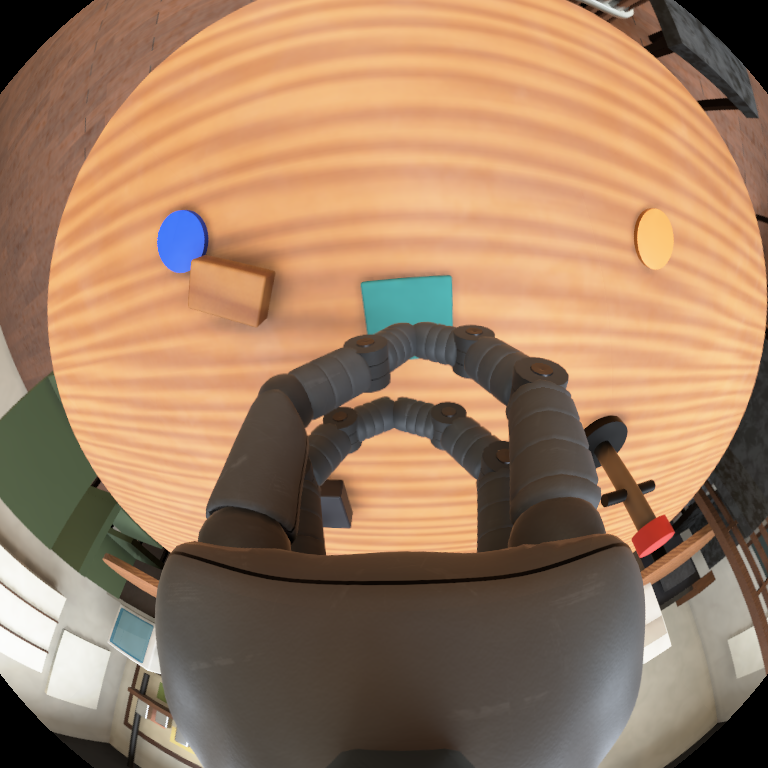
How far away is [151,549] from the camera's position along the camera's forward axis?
2.064 metres

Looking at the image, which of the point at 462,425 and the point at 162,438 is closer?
the point at 462,425

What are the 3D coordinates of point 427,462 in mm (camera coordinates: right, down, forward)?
(39, 70, 249)

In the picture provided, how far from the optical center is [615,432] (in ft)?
0.716

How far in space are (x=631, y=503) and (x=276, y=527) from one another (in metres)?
0.267

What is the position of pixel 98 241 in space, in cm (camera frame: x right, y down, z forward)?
(-23.9, -11.9, 13.6)

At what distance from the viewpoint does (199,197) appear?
133 millimetres

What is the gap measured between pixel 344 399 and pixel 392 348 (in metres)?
0.027

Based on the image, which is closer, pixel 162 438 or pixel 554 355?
pixel 554 355

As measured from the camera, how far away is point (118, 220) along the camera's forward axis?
0.131m

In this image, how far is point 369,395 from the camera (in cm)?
21.1

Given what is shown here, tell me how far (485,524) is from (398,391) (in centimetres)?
13.7

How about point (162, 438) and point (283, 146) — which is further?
point (162, 438)

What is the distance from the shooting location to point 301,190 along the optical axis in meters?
0.136

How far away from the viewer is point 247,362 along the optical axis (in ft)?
0.651

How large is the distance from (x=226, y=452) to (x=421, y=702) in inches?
11.38

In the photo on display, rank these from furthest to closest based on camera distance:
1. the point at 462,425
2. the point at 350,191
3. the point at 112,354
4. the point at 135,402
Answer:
the point at 135,402
the point at 112,354
the point at 350,191
the point at 462,425

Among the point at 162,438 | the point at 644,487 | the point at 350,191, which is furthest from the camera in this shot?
the point at 162,438

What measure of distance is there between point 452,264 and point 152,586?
216.6 cm

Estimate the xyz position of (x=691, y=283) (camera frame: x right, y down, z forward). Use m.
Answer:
(0.275, -0.090, 0.142)

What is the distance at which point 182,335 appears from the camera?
18.6 centimetres

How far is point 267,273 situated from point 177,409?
6.77 inches

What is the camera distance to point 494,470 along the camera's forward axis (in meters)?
0.093
